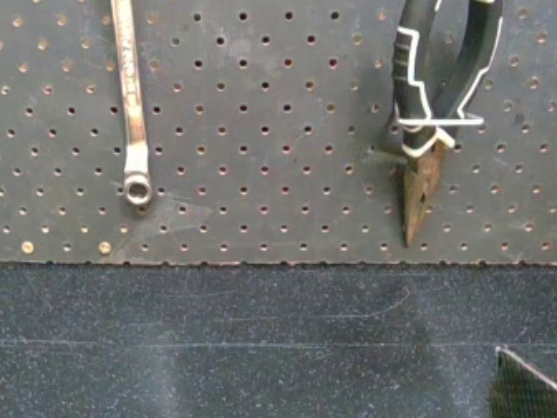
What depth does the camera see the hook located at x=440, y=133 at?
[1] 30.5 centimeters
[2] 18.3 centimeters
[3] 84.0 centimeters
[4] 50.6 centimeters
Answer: 1
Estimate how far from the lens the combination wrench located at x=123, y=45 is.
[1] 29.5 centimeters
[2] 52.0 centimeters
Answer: 1
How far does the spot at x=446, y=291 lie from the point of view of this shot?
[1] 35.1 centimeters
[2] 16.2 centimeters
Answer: 1
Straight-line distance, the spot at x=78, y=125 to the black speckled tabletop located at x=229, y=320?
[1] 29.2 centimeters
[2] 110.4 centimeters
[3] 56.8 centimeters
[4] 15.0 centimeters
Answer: 4
